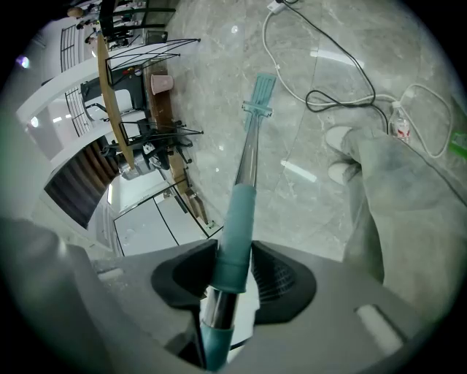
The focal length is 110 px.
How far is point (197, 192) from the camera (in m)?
2.305
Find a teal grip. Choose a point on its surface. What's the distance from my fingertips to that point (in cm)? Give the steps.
Where the fingertips would meet: pixel (227, 237), depth ≈ 10.7 cm
Teal grip: pixel (232, 260), depth ≈ 9.1 cm
Forward = object depth − fingertip depth = 9.1 − 10.7 = -1.6 cm
Right of the fingertips ≈ 0.5 cm
Down from the fingertips ≈ 1.6 cm
Distance = √(forward² + right² + down²) = √((-1.6)² + 0.5² + 1.6²) = 2.3 cm
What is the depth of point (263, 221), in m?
1.005
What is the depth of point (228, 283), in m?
0.081
